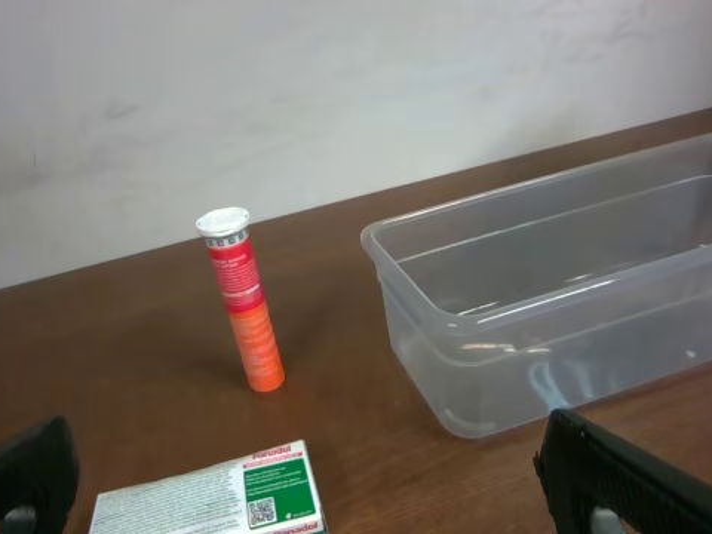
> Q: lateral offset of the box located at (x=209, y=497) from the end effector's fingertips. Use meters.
0.054 to the left
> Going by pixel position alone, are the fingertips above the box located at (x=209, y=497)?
yes
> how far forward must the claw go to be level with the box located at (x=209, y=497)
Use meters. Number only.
0.102
